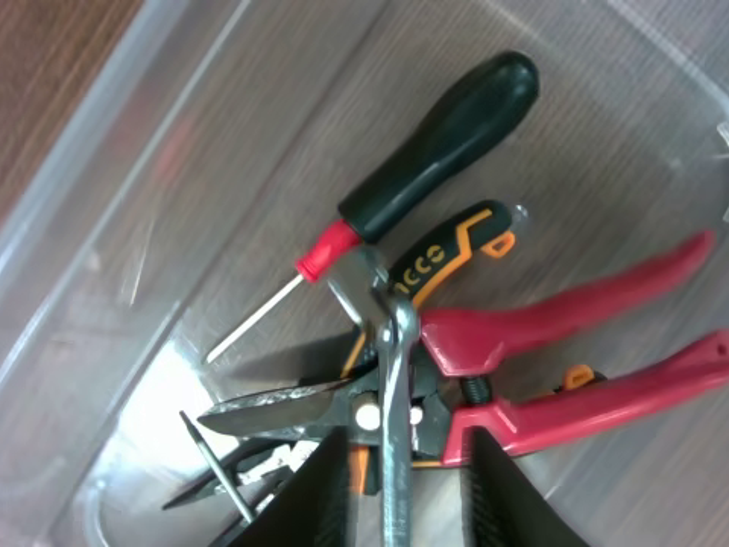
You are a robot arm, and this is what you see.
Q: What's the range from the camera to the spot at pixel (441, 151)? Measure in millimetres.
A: 153 millimeters
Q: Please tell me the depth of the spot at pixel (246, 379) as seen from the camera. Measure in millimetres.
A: 182 millimeters
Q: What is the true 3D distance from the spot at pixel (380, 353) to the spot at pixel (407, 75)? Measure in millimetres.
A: 95 millimeters
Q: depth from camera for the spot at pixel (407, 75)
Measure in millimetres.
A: 167 millimeters
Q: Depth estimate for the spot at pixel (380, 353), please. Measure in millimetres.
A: 140 millimeters
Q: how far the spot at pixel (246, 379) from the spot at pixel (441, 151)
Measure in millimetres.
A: 105 millimeters
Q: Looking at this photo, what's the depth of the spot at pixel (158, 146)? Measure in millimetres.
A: 172 millimeters
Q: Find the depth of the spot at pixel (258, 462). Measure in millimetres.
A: 177 millimeters
